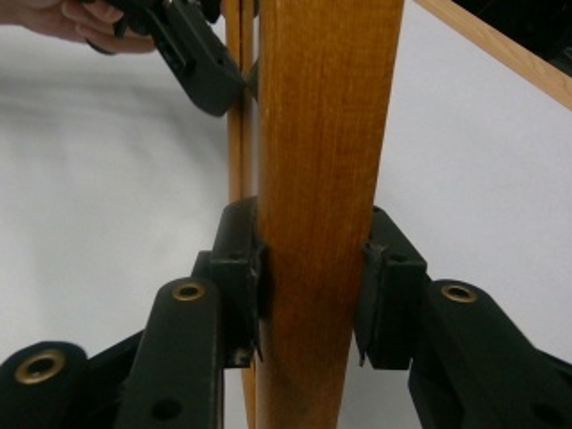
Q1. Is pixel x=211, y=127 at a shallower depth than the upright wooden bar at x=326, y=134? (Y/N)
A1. N

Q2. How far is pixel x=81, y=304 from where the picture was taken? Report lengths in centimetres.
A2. The z-distance from the camera to pixel x=81, y=304 is 20.8 cm.

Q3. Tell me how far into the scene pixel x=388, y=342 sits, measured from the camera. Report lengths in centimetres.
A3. Seen from the camera, pixel x=388, y=342 lies at a depth of 8.1 cm.

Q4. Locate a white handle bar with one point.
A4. I can't tell, because I don't see any white handle bar.

